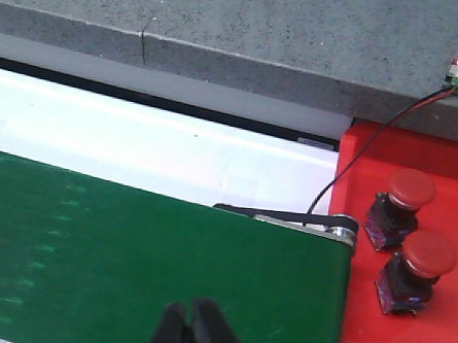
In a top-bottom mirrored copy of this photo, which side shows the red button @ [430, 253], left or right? right
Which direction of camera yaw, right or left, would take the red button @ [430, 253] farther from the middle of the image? left
